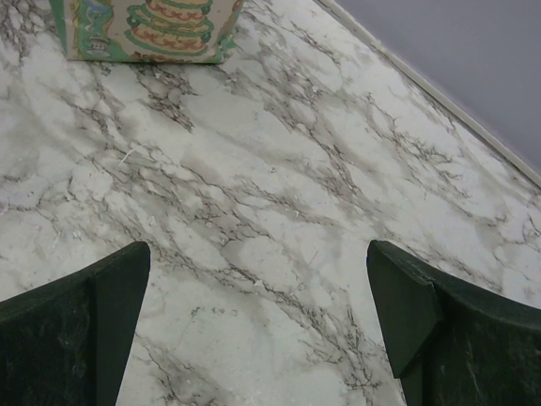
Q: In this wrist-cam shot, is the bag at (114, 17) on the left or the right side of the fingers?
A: left
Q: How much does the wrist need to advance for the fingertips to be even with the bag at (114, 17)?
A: 31.2 centimetres
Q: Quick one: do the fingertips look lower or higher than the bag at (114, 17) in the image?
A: lower
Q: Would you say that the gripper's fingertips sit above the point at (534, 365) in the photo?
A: yes
